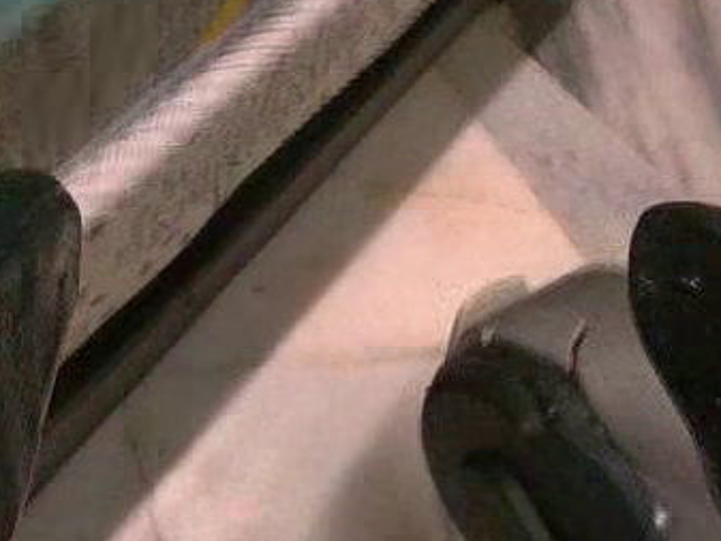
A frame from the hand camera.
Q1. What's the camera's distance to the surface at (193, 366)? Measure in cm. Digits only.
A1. 60.2

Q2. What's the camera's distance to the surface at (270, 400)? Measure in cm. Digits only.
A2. 61.0

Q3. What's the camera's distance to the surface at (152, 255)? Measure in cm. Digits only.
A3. 24.0

